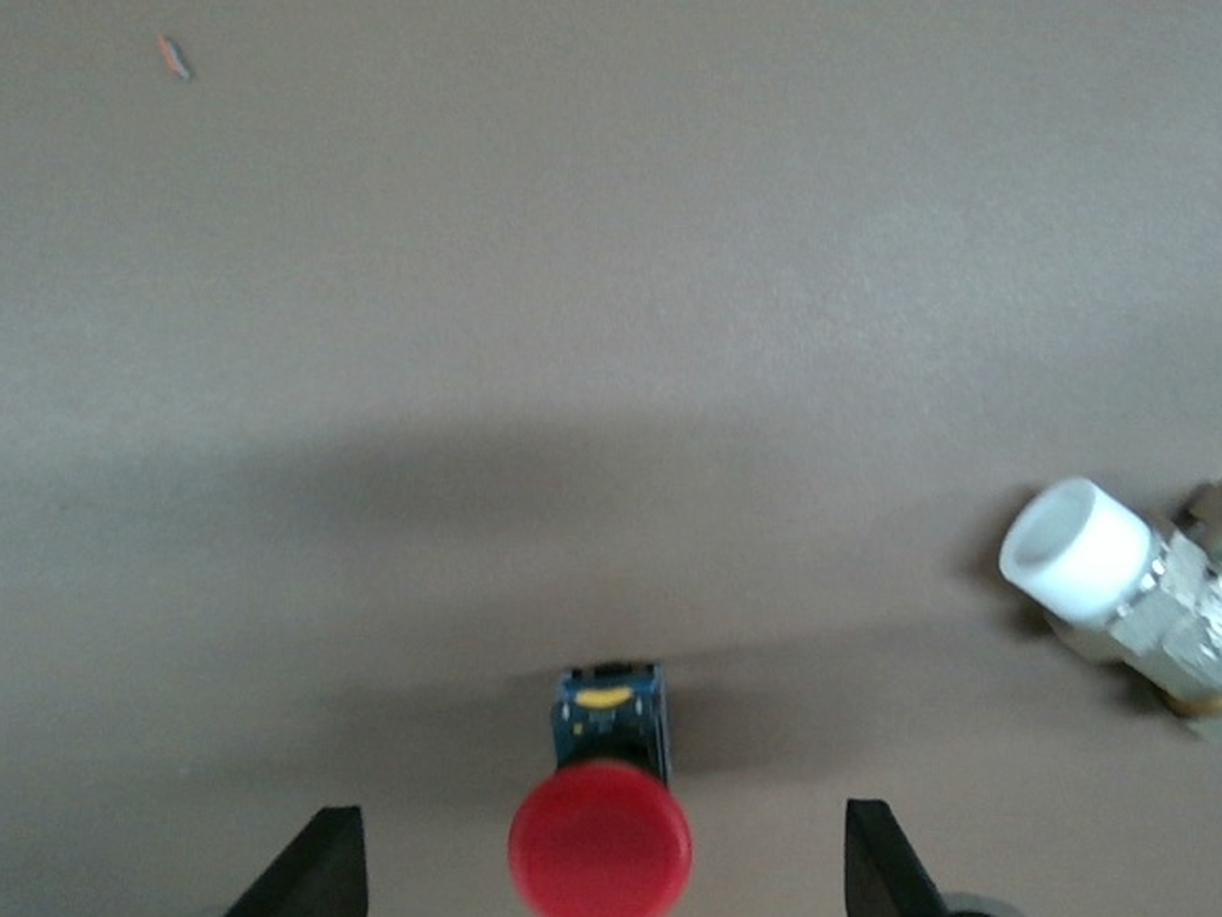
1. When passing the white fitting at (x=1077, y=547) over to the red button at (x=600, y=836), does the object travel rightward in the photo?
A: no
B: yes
A
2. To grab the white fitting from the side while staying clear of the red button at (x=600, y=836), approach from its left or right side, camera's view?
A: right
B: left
A
